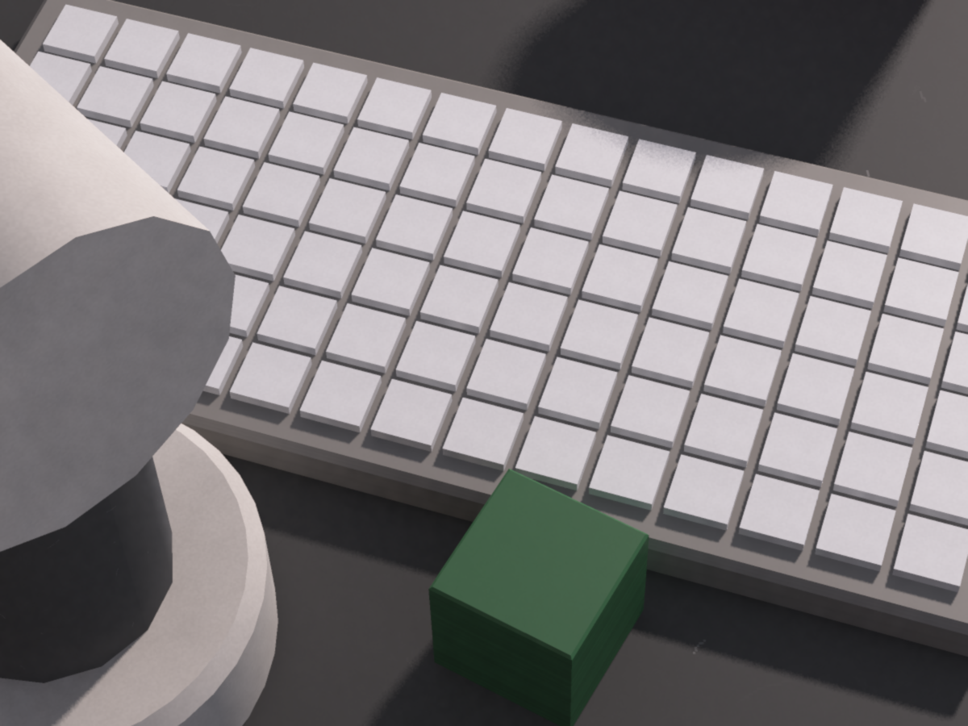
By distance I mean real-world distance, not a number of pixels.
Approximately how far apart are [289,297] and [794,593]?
5.98 inches

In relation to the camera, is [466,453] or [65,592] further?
[466,453]

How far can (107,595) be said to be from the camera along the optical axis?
1.653ft

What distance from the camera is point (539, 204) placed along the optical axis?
0.622 meters

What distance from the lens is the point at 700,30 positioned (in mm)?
676

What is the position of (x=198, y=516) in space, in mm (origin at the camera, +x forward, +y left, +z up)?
(544, 67, -36)

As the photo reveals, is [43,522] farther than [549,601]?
No

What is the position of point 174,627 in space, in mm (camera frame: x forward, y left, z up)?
(527, 71, -60)

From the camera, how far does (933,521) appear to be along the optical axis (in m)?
0.560

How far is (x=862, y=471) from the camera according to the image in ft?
1.864

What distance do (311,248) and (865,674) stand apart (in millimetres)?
182

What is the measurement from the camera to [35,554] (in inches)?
18.78

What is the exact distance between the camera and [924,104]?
65.8 cm

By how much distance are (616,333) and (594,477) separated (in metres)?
0.044

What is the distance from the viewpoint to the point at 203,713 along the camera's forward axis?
0.523 meters

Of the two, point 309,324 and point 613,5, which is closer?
point 309,324

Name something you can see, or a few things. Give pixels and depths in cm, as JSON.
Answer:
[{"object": "keyboard", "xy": [561, 311], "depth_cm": 59.8}]
